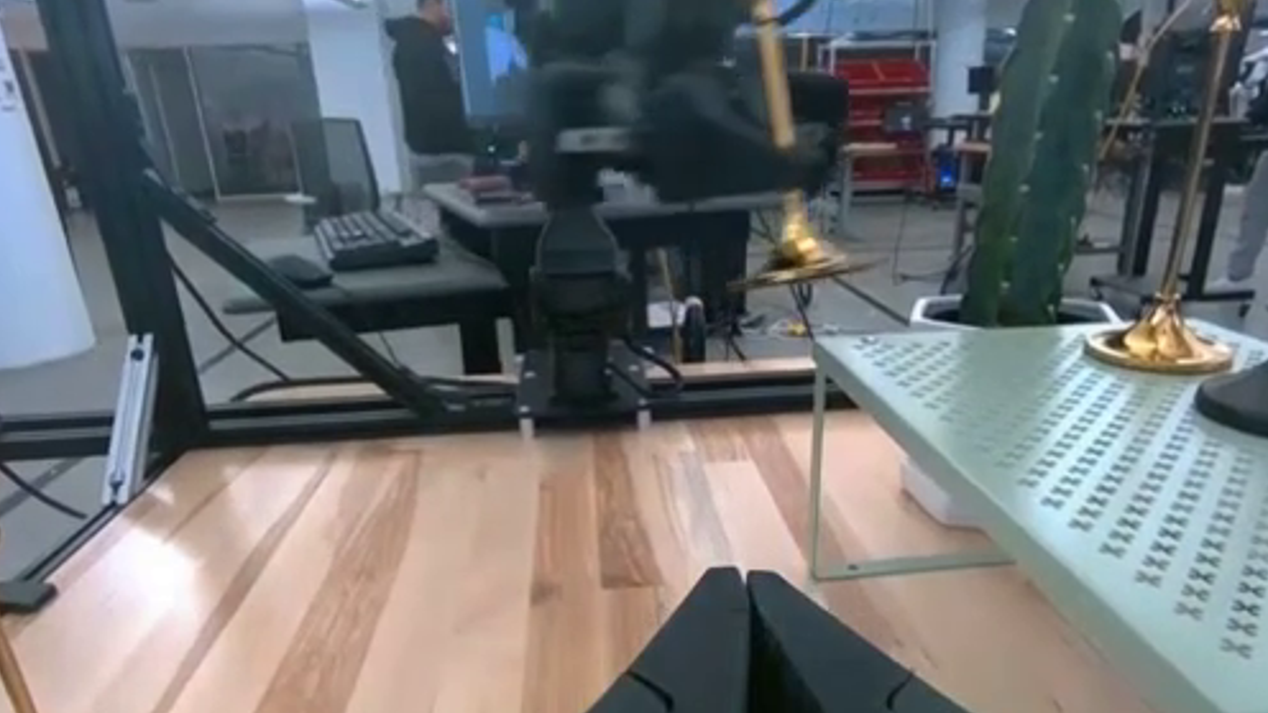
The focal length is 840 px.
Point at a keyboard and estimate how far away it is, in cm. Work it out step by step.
Position in the image: (371, 241)
Edges: (318, 245), (425, 234)
Size in the image = √((425 − 318)² + (245 − 234)²) = 108 px
Actual size ≈ 15.7 cm
Depth = focal length × actual size ÷ size in the image = 840 × 15.7 ÷ 108 = 122.1 cm
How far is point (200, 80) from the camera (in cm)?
390.1
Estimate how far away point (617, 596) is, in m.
0.50
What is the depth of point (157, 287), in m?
0.69
